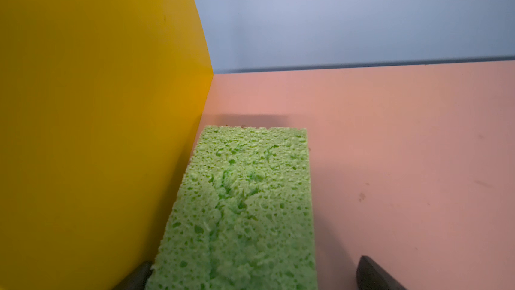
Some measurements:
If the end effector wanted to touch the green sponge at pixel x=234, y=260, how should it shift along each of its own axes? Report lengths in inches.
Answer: left: 0.3 in / up: 0.6 in / back: 0.3 in
